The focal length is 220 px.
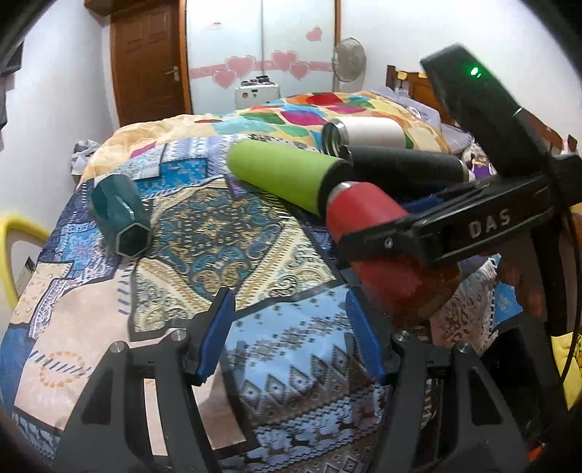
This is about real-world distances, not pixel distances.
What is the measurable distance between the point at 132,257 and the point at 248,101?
1.725 meters

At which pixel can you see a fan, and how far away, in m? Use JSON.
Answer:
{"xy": [349, 60], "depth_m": 1.397}

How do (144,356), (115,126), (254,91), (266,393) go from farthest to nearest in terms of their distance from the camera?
(115,126)
(254,91)
(266,393)
(144,356)

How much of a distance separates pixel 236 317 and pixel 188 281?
5.8cm

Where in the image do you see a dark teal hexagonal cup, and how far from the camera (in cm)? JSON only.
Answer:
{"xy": [122, 214], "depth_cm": 17.7}

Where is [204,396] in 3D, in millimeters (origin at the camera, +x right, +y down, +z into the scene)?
(-50, 94, 97)

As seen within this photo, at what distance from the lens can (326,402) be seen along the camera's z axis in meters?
0.105

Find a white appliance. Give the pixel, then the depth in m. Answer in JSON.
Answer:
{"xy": [256, 92], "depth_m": 1.503}

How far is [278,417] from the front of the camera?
95mm

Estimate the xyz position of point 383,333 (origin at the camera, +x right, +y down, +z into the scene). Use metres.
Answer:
(0.036, 0.039, 0.076)

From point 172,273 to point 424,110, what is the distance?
1.432 m

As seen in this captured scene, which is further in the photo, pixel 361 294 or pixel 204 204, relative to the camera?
pixel 204 204

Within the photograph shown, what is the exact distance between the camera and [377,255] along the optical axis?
0.409 ft

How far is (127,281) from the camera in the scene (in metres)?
0.162

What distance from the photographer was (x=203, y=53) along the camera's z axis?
4.543ft

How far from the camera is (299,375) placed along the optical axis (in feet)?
0.369

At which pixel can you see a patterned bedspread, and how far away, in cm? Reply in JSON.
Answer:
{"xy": [204, 225], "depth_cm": 23.8}

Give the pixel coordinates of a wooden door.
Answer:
(149, 65)

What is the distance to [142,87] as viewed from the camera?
1.697 meters

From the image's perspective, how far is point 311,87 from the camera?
1.936 metres

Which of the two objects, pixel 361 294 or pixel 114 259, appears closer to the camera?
pixel 361 294

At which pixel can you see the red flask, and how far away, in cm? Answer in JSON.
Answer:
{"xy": [363, 214], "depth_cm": 14.9}

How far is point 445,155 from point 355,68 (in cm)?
180.3
